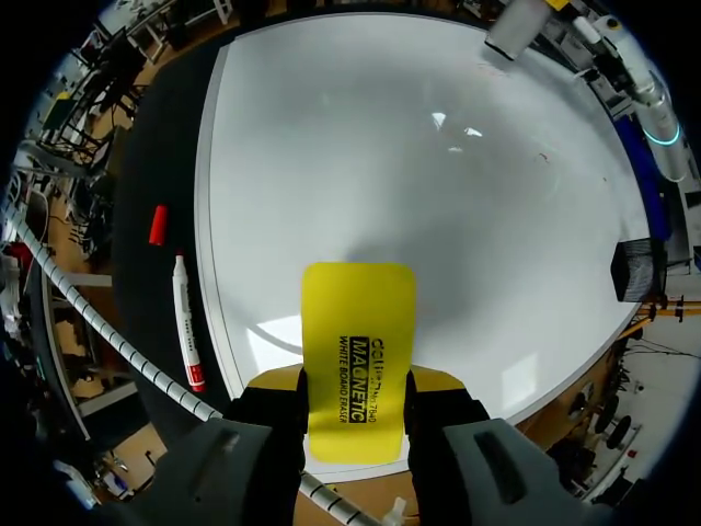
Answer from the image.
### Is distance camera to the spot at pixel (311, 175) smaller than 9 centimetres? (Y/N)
N

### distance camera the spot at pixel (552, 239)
around 17.3 centimetres

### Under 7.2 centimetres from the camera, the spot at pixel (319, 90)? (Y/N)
N

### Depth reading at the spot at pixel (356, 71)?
around 17.8 centimetres

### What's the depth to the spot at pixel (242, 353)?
around 15.9 centimetres

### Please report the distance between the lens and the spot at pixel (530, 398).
around 16.2 centimetres

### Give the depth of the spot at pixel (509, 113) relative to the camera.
around 18.1 centimetres

